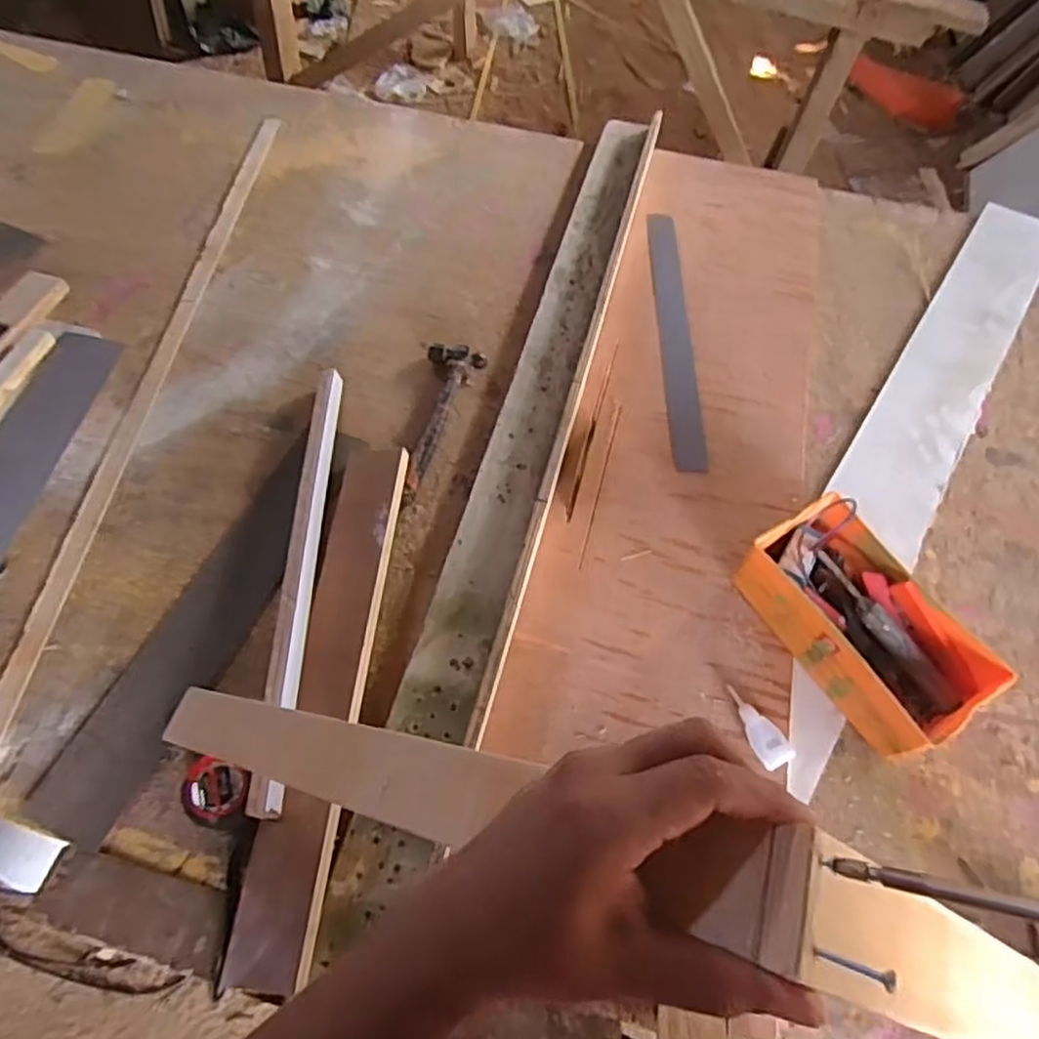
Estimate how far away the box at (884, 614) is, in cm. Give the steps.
Edge pixels: (770, 528), (960, 731)
True size ≈ 28.0 cm
Size in pixels = √((960 - 770)² + (731 - 528)²) = 278 px
Focal length ≈ 690 px
Depth = focal length × true size / size in pixels = 690 × 28.0 / 278 = 69.5 cm
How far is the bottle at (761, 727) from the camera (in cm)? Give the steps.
Edge pixels: (727, 685), (784, 766)
True size ≈ 9.7 cm
Size in pixels = √((784 - 727)² + (766 - 685)²) = 99 px
Depth = focal length × true size / size in pixels = 690 × 9.7 / 99 = 67.6 cm
